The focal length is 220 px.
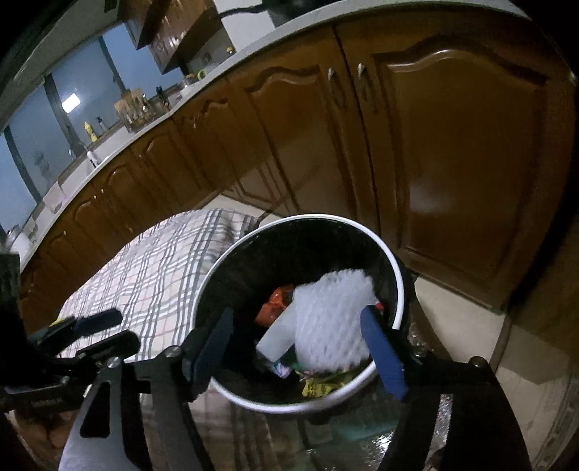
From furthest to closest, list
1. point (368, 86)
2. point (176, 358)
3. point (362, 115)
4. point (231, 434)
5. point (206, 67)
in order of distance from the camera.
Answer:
point (206, 67) > point (362, 115) > point (368, 86) > point (231, 434) > point (176, 358)

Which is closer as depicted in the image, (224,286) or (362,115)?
(224,286)

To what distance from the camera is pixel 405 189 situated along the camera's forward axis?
473 mm

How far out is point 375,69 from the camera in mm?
295

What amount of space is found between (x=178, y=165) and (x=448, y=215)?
1.578 meters

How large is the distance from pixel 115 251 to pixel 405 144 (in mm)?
1737

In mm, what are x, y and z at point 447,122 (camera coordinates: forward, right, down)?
(280, 273, -225)

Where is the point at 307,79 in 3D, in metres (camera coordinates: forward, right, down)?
(0.413, 0.029, -0.397)

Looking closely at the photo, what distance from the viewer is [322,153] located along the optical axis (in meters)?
0.585

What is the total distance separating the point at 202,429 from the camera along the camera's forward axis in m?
0.137

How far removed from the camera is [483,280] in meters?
0.443

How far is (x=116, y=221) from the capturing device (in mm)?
1167

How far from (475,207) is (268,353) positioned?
18.58 inches

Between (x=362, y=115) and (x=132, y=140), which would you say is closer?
(x=362, y=115)

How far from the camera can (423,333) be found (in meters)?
0.386

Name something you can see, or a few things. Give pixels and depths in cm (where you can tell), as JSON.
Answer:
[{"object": "white foam net", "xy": [331, 322]}, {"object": "white foam block", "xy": [276, 339], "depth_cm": 20.8}, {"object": "checked tablecloth", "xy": [155, 261], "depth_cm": 35.5}]

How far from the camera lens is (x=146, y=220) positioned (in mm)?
1322

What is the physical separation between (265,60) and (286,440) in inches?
29.13
